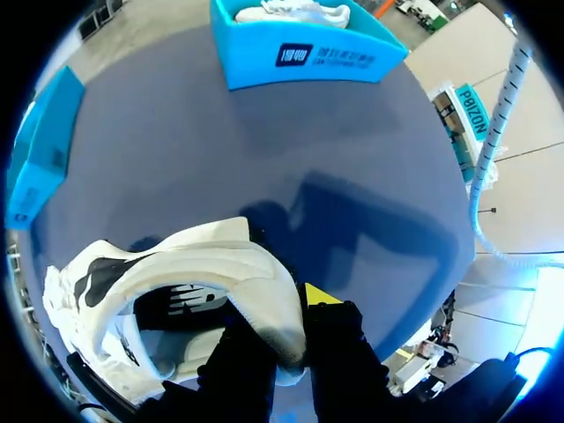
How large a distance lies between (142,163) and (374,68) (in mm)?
491

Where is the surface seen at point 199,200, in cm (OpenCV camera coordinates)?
(-13.2, -2.3, 23.5)

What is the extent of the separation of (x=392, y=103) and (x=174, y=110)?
0.487 meters

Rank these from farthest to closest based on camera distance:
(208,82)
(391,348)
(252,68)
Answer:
1. (391,348)
2. (208,82)
3. (252,68)

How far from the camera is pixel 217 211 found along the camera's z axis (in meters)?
0.241

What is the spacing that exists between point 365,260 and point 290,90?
33.5 centimetres

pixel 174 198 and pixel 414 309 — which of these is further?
pixel 414 309

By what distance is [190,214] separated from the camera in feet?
0.755

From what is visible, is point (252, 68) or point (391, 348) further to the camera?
point (391, 348)

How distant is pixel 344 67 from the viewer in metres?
0.272

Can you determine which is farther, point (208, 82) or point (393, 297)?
point (393, 297)

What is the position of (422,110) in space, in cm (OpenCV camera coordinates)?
(40.2, -33.3, 40.6)

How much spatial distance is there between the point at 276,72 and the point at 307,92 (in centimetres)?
7.3

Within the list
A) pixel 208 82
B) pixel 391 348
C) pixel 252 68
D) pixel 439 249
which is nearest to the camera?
pixel 252 68

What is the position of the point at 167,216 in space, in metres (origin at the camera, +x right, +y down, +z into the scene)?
(-0.180, -0.001, 0.220)

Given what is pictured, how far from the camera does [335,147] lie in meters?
0.298

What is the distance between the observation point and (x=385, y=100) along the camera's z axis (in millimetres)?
354

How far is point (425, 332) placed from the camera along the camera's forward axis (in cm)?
108.8

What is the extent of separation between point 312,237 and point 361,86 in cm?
36.6

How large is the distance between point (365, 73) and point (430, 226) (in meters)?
0.390

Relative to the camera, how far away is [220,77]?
0.825 ft

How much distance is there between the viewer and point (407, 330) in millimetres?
325

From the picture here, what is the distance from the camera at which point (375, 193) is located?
1.032 ft
